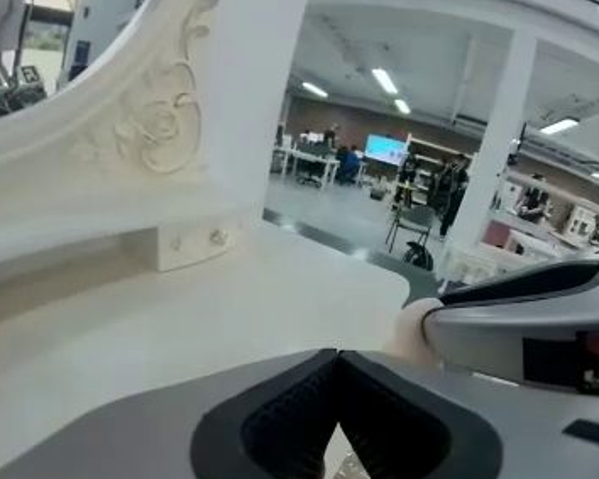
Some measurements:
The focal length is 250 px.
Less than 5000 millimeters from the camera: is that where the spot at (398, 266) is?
yes

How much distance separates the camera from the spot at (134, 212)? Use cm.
28.3 centimeters

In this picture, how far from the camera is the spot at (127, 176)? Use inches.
13.6 inches

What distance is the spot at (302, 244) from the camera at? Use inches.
20.5 inches

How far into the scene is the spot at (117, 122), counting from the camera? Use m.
0.298 meters

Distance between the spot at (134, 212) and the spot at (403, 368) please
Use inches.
12.4 inches

